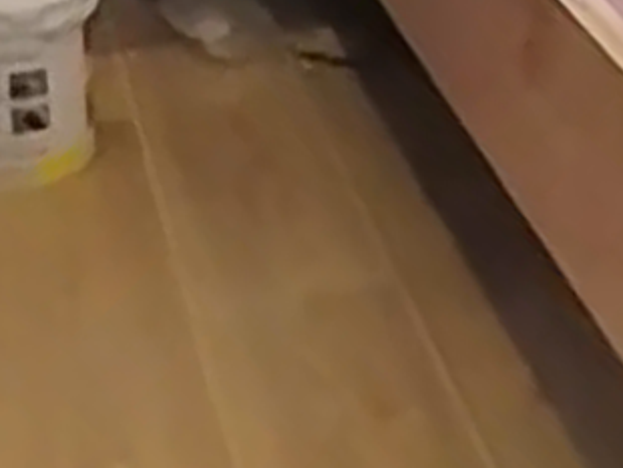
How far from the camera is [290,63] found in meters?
2.012

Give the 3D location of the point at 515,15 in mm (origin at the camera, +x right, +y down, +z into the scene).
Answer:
(164, -176, 1263)

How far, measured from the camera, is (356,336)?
5.003 ft

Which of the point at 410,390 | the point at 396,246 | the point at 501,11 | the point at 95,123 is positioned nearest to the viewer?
the point at 501,11

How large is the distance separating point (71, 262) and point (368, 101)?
0.459 metres

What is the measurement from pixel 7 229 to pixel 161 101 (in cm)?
29.7

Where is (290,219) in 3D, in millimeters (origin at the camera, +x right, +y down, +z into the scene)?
(-22, -15, 1698)

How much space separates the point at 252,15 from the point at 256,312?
2.138 ft

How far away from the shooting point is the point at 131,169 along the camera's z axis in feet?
5.793

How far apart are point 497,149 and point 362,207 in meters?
0.457

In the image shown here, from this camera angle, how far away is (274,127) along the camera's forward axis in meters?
1.877

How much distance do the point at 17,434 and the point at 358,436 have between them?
0.954 ft

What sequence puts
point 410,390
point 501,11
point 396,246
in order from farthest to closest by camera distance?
point 396,246 → point 410,390 → point 501,11

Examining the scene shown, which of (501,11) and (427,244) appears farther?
(427,244)

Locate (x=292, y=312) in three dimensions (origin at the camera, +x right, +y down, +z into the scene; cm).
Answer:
(-1.8, 7.6, 155.8)

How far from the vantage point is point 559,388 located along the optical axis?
1.479 metres

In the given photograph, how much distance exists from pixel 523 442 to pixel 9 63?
2.340 ft

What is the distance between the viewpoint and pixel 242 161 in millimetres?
1798

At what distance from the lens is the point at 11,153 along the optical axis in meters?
1.748

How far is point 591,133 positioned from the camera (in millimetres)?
1081

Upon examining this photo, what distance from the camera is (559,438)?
4.589 feet

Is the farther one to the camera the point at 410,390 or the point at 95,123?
the point at 95,123

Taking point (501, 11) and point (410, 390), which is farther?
point (410, 390)
